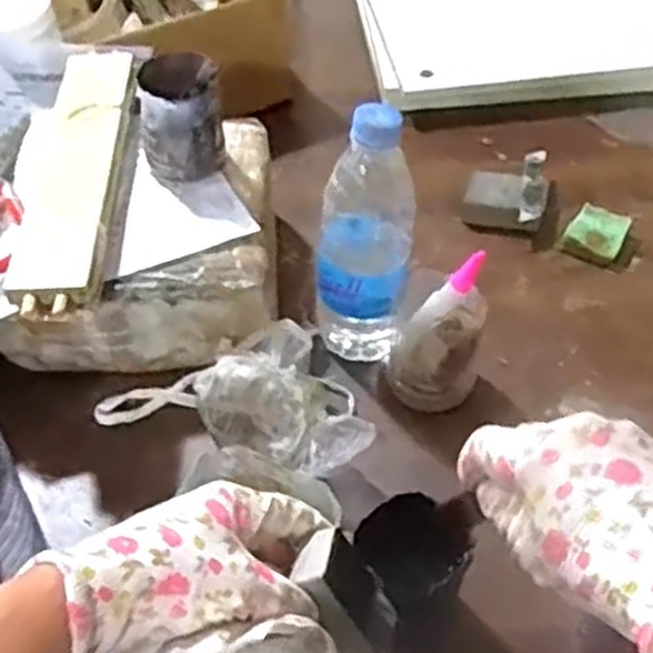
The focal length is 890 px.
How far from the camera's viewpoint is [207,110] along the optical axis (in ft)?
2.15

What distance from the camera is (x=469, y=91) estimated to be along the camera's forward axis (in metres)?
0.90

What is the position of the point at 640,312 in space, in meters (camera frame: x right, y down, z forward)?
(0.254, -0.011, 0.733)

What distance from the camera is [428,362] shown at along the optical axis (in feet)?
2.14

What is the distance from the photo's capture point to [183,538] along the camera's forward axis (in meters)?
0.39

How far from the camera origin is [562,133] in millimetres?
883

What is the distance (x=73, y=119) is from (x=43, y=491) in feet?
0.97

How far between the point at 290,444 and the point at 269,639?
0.762ft

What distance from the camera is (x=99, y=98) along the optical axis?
72.7 cm

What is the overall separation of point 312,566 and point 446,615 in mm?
142

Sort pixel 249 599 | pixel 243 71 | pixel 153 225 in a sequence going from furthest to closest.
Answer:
pixel 243 71 → pixel 153 225 → pixel 249 599

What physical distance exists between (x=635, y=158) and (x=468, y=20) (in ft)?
0.82

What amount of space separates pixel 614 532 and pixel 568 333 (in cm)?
38.1

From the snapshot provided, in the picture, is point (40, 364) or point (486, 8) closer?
point (40, 364)

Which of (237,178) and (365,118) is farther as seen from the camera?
(237,178)

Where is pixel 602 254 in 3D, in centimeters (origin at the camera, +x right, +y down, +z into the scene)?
(23.4, -6.0, 76.4)

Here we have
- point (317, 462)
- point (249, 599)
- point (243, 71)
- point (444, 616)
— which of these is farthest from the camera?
point (243, 71)

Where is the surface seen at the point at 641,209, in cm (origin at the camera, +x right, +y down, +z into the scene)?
(28.2, -10.5, 81.1)

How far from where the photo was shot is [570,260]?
0.77 metres

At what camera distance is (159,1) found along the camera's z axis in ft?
3.11

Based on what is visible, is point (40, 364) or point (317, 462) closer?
point (317, 462)

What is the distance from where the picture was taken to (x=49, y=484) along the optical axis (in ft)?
2.07

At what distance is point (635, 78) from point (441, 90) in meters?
0.20
